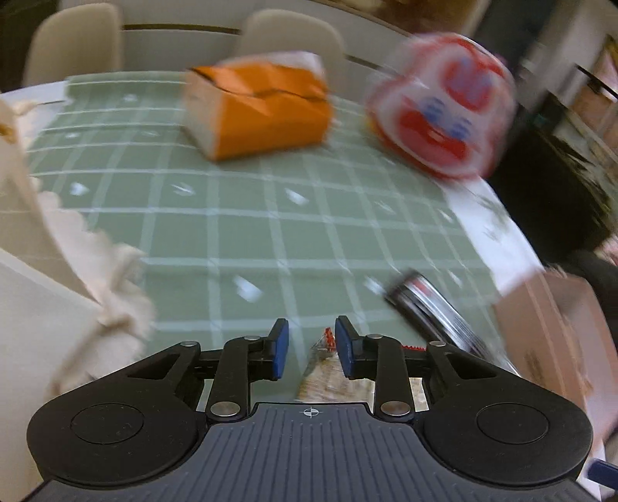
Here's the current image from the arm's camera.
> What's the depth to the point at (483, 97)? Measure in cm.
29.6
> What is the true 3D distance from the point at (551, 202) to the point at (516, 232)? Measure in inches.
67.4
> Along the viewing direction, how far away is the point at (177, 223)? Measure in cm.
20.0
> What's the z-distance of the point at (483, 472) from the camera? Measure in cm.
3.6
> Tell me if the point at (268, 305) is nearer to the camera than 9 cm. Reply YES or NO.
NO
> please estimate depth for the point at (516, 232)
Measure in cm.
38.5
